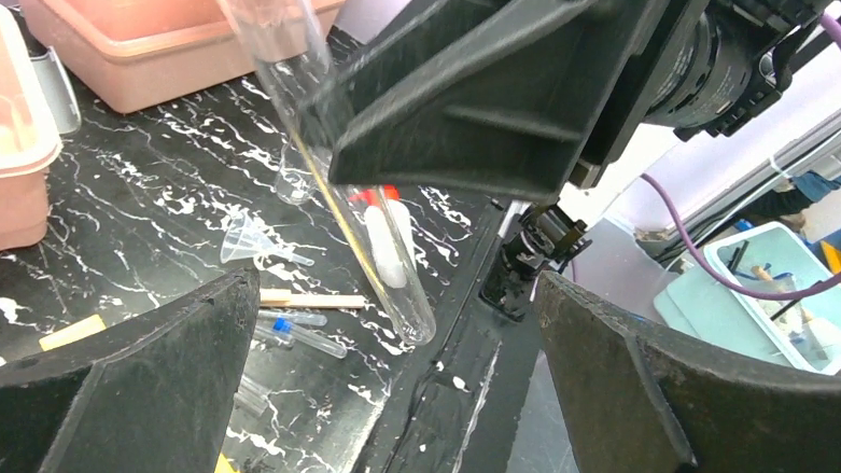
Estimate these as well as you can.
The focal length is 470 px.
With focus locked on the tube at pixel (278, 44), does the wooden stick at pixel (275, 297) sit behind the focus or in front of the focus?
Answer: behind the focus
Treating the image as a 2D array with row 0 at the bottom, is the tube at pixel (278, 44) in a lower-numbered row than the wooden stick at pixel (275, 297)?
Answer: no
Is the strip of image to the left of the tube at pixel (278, 44) wider than the strip to its right?
Answer: no
